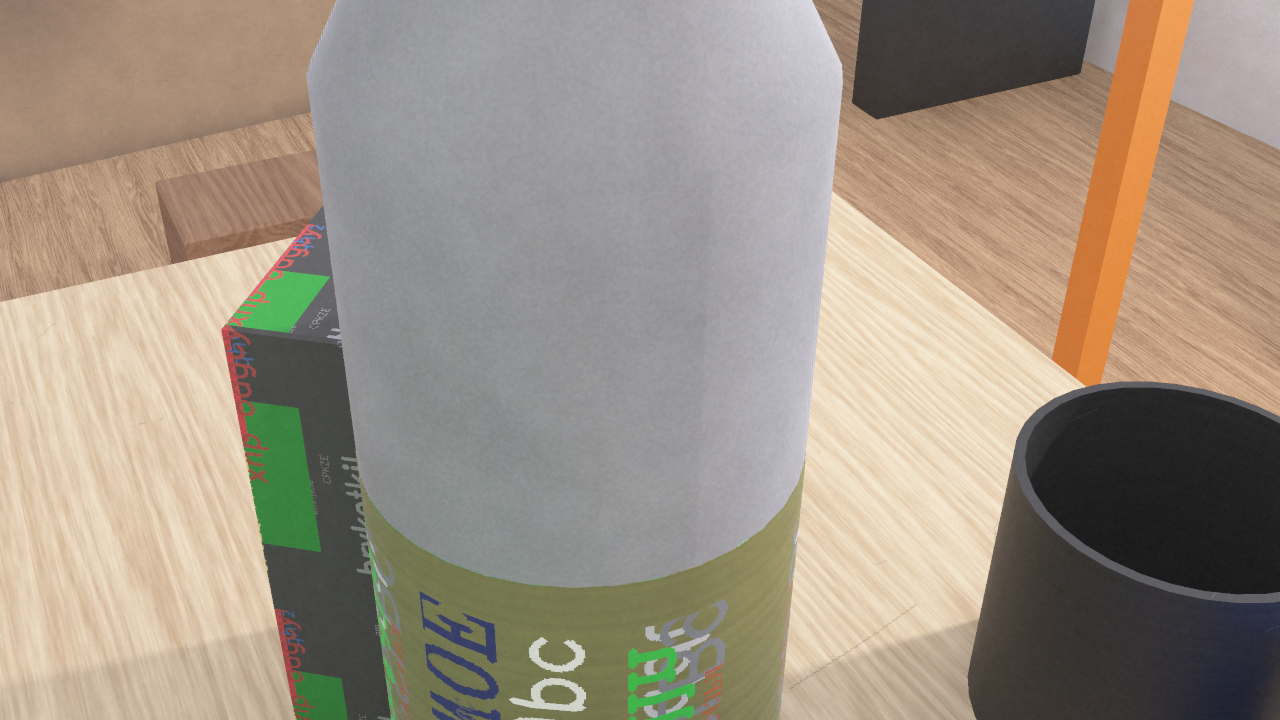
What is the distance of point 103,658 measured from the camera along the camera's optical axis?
43.4 cm

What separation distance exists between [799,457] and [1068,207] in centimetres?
244.2

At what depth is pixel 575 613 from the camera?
245mm

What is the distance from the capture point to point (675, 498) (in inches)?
9.25

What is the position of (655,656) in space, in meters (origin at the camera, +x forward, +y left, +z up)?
(0.255, -0.003, -0.054)

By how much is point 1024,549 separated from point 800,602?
0.336ft

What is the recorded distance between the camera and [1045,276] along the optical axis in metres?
2.366

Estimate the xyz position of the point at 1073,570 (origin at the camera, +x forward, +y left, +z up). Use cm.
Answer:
(35.6, -11.0, -5.3)

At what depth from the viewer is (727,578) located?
0.831 feet

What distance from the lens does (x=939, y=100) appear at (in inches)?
114.56

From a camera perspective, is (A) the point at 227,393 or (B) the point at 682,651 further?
(A) the point at 227,393

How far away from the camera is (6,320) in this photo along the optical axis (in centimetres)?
58.8

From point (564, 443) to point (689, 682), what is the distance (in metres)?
0.065

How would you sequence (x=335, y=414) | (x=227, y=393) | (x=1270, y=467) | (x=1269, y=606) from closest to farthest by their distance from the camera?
(x=335, y=414) → (x=1269, y=606) → (x=1270, y=467) → (x=227, y=393)

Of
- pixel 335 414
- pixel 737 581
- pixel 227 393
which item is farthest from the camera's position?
pixel 227 393

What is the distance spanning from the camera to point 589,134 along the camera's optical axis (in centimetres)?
19.7

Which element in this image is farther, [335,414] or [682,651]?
[335,414]

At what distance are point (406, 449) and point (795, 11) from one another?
0.314 ft

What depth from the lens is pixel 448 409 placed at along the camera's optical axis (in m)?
0.226

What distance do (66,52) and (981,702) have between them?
2.504 m

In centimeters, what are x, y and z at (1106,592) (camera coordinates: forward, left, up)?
(35.0, -11.6, -5.8)

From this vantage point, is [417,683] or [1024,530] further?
[1024,530]
